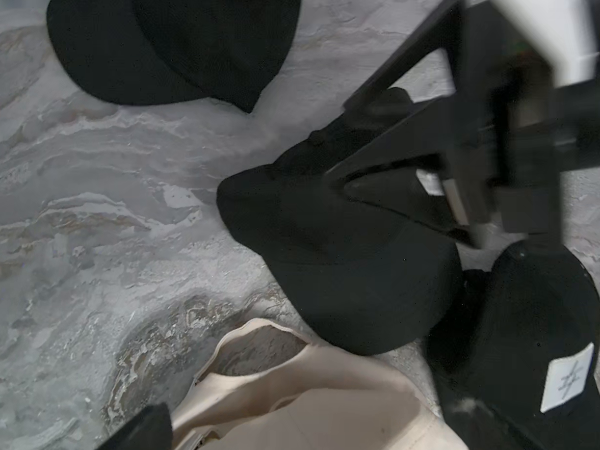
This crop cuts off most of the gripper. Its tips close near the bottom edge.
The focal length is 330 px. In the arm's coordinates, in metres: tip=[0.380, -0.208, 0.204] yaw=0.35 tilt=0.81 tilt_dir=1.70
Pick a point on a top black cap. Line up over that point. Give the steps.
Top black cap: at (176, 31)
Going straight down, the gripper lands at: (275, 384)
Offset right in the picture ≈ -0.098 m
Offset up in the picture ≈ 0.275 m
Picture right, in the arm's axes = (cos(yaw), sin(yaw)) = (cos(0.35), sin(0.35)) = (0.939, 0.343)
Picture up, in the arm's axes = (-sin(yaw), cos(yaw)) = (-0.343, 0.939)
Move = offset right · picture right + offset up · picture up = -0.098 · (0.939, 0.343) + 0.275 · (-0.343, 0.939) = (-0.186, 0.225) m
New position = tip + move = (0.380, -0.208) + (-0.186, 0.225) = (0.194, 0.017) m
Distance to move = √((-0.186)² + 0.225²) = 0.292 m
Already lined up (within 0.02 m)? 0.292 ≥ 0.02, so no
